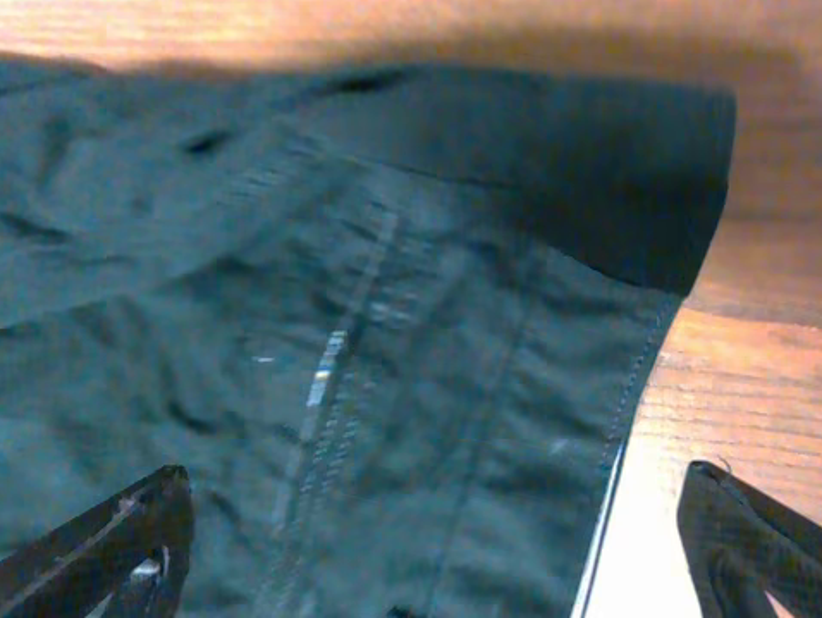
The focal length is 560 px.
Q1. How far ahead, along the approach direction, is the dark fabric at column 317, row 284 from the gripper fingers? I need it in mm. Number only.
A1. 105

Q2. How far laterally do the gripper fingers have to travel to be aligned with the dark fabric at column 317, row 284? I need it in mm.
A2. left by 40

